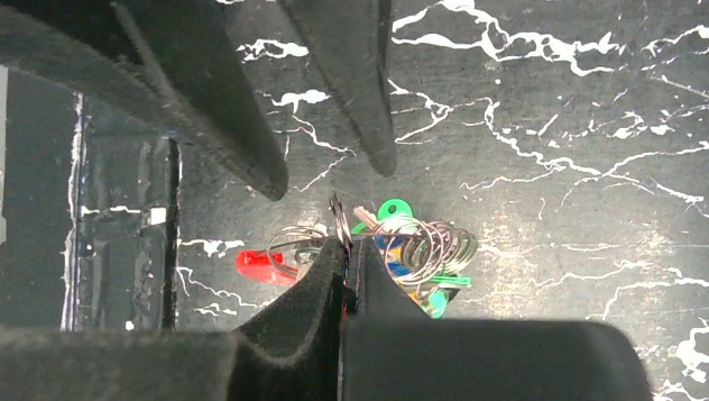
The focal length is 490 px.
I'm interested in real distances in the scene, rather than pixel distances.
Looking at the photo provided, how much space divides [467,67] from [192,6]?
8.30 inches

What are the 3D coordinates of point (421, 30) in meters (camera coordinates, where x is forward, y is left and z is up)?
(0.309, -0.043, 0.109)

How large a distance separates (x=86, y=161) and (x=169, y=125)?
255 millimetres

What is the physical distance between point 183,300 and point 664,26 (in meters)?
0.349

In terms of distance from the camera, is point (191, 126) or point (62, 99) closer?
point (191, 126)

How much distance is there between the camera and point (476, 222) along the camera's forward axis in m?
0.296

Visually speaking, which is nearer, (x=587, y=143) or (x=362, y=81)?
(x=362, y=81)

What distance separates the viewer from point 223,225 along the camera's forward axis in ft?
1.048

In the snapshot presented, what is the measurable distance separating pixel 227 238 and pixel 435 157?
0.143m

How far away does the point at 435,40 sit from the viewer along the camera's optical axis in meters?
0.307

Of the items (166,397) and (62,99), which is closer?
(166,397)

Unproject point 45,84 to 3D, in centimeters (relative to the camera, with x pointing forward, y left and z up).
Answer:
(34.3, 21.4, 8.0)

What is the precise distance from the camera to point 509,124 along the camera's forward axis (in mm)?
297

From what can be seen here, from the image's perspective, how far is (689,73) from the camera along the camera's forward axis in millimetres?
284

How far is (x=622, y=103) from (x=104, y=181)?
33.9 centimetres

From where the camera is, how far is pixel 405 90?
30.8 centimetres

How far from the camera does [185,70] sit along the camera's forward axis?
0.119 meters

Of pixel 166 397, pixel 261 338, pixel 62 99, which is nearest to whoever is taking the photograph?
pixel 166 397

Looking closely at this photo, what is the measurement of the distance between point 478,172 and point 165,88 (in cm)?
22.2

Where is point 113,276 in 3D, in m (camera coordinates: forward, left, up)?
(0.330, 0.159, -0.051)

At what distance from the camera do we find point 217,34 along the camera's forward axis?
5.49 inches

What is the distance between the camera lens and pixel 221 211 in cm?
32.0

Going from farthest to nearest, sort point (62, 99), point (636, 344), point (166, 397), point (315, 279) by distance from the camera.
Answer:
point (62, 99) → point (636, 344) → point (315, 279) → point (166, 397)
